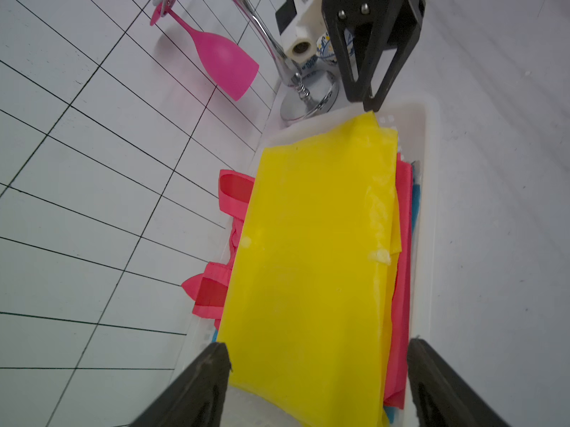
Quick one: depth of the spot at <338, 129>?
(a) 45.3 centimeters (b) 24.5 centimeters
b
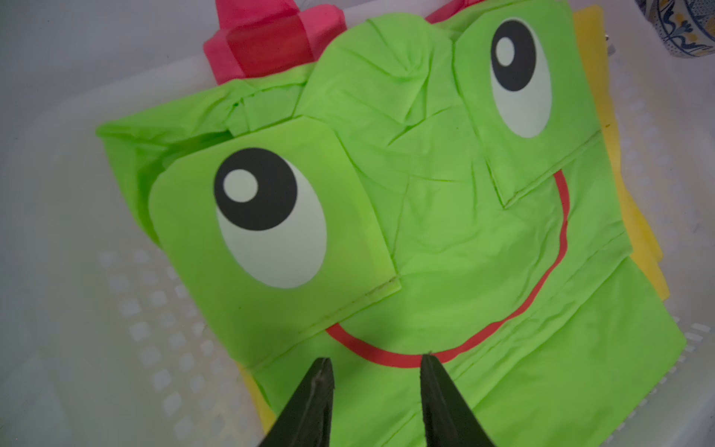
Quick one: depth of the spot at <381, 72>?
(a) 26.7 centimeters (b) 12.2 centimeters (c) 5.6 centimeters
b
